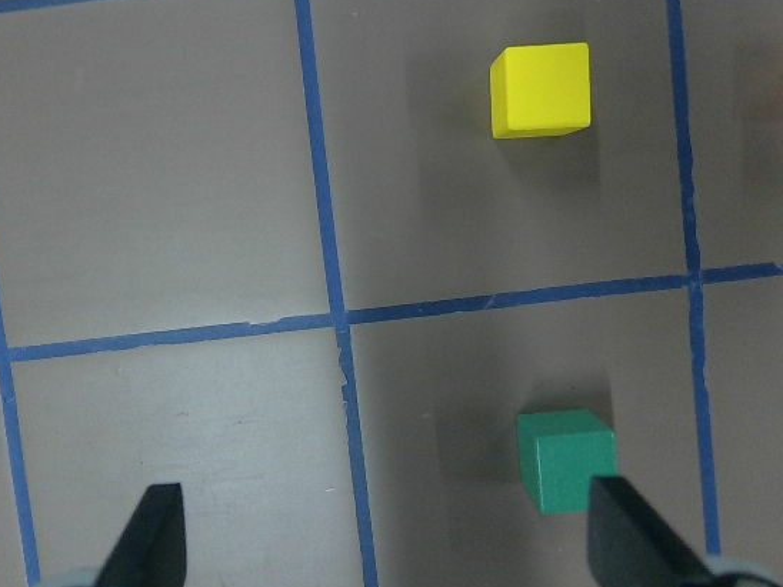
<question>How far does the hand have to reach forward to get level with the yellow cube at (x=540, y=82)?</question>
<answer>about 25.0 cm</answer>
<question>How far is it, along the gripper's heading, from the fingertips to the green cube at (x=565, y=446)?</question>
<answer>about 24.1 cm</answer>
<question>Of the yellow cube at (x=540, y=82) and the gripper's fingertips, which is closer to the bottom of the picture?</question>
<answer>the gripper's fingertips</answer>
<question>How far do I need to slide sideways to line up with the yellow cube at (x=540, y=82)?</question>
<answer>right by 11.1 cm</answer>
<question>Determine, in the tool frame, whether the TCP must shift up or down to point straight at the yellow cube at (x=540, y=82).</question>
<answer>up</answer>
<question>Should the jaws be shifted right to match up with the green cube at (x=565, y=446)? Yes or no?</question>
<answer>yes</answer>
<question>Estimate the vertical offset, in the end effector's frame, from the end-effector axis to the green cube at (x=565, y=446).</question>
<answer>down by 8.7 cm</answer>
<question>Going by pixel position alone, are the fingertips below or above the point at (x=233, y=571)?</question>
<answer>above</answer>
